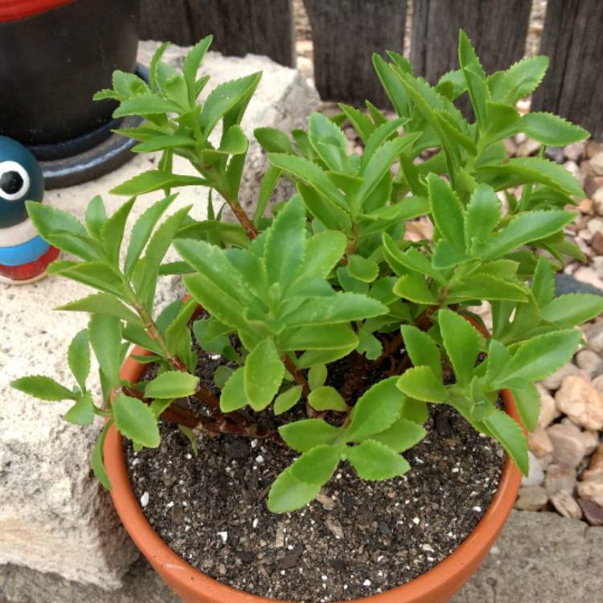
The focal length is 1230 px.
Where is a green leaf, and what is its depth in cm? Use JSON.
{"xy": [530, 174], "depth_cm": 57.0}
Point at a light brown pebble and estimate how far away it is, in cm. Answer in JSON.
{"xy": [566, 445], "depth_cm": 84.4}
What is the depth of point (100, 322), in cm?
59.3
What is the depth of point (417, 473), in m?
0.652
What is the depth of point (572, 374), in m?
0.887
